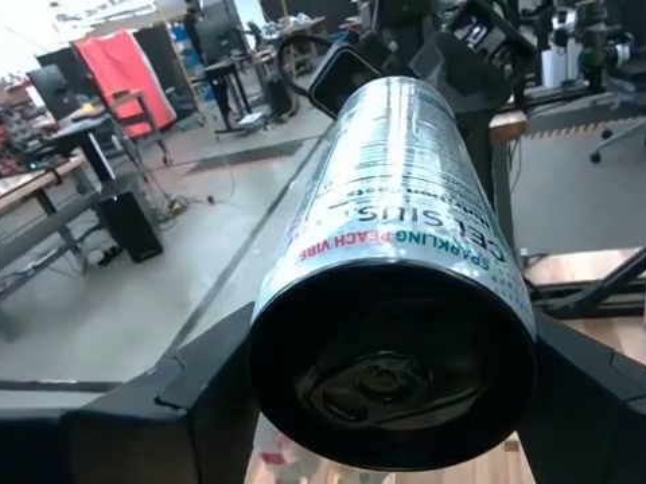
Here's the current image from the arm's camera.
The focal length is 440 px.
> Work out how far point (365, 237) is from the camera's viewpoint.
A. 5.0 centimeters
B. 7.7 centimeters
B.
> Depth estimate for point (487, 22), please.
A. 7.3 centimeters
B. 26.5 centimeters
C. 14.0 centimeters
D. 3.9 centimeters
B.
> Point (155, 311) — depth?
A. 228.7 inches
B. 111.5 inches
B.
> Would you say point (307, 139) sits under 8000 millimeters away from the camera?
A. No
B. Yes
B.
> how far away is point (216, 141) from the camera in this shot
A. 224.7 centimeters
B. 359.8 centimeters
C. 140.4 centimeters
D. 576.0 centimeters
D.
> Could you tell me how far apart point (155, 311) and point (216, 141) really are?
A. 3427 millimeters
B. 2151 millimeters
A.
